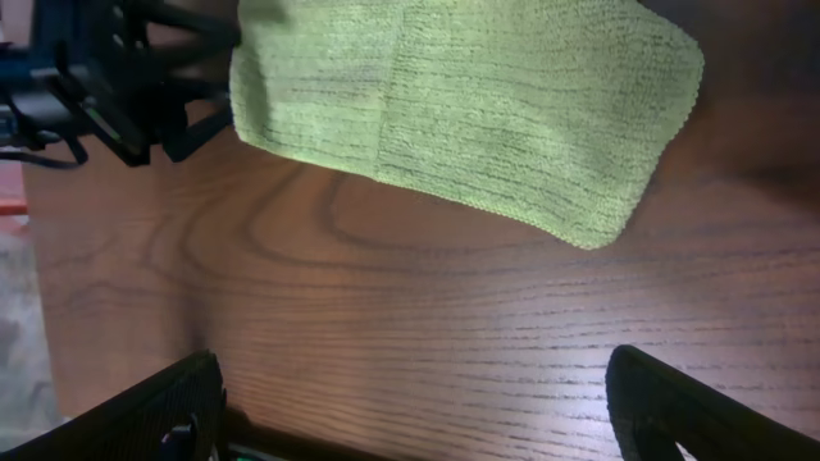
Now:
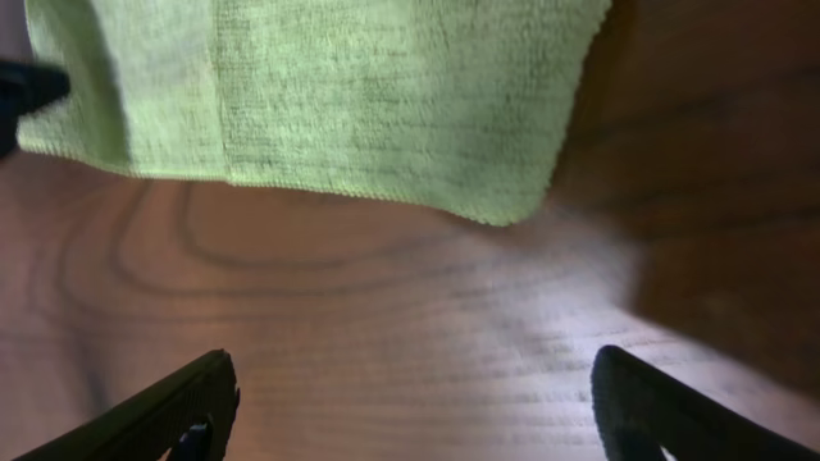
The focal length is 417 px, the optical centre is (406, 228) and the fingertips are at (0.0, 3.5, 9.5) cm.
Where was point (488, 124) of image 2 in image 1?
[589, 187]
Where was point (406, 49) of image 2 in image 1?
[540, 120]
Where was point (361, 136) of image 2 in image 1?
[492, 168]
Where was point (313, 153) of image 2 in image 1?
[449, 171]
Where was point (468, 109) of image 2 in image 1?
[576, 172]
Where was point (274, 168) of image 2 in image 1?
[414, 175]
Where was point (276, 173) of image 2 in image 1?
[414, 179]
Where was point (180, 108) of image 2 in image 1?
[341, 116]
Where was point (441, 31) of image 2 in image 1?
[566, 118]
